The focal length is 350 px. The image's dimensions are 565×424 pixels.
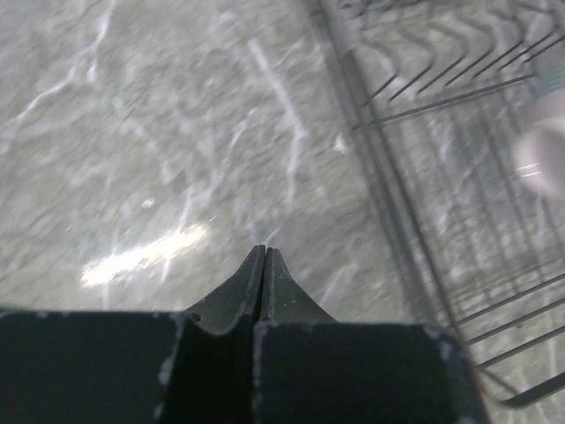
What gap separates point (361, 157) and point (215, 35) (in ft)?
0.57

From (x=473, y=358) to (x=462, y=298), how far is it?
0.06m

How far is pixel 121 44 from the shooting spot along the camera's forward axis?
0.970 ft

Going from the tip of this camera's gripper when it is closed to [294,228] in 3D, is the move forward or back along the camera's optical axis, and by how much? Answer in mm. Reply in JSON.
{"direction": "forward", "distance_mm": 158}

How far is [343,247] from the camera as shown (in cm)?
31.4

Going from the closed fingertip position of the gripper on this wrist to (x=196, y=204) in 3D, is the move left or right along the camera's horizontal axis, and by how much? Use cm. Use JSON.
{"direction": "left", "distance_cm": 6.7}

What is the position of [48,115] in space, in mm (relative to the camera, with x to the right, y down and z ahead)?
(-192, -81, 281)

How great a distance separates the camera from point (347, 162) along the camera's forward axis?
321 mm

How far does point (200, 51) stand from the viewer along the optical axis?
0.31m

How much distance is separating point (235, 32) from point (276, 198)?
0.514ft

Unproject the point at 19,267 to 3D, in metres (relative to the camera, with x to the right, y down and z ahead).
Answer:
(-0.206, 0.042, 0.269)

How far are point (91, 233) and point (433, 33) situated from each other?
37.5cm

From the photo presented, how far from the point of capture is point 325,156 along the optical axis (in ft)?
1.04

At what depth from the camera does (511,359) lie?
332mm

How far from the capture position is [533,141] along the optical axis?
186 mm

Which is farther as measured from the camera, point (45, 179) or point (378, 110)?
point (378, 110)

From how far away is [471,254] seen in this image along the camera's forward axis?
1.097 feet

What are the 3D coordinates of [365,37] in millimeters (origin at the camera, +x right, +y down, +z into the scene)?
(83, -172, 335)

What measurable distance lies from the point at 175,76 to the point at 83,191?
0.12m

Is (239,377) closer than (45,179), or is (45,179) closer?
(239,377)

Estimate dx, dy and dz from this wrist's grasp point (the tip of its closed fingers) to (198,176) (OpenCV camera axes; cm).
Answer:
(-6.6, -5.0, 14.8)

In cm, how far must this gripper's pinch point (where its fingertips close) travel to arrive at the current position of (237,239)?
15.3

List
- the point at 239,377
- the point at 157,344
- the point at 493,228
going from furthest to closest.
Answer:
the point at 493,228
the point at 239,377
the point at 157,344

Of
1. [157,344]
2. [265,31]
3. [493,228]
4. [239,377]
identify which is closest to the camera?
[157,344]

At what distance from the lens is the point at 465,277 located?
0.33m

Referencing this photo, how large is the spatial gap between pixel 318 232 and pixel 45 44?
0.28m
